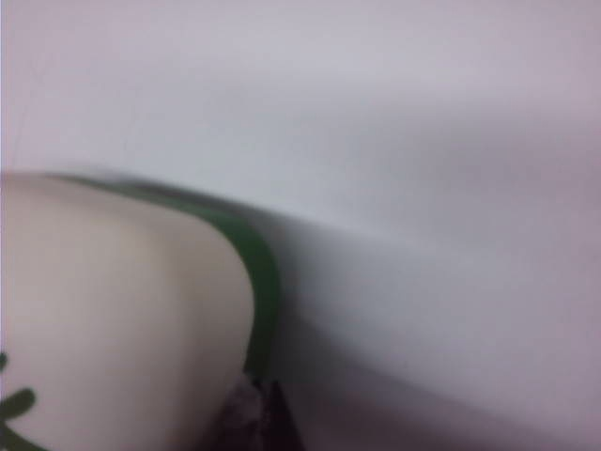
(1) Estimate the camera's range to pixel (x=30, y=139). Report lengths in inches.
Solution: 6.2 in
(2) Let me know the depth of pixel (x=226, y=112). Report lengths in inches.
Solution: 5.2 in
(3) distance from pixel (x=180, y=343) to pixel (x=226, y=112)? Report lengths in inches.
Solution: 3.1 in
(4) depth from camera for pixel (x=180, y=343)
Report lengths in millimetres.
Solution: 76 mm
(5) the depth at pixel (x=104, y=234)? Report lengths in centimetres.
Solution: 7.8 cm
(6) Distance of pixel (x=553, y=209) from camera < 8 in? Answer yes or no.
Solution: Yes
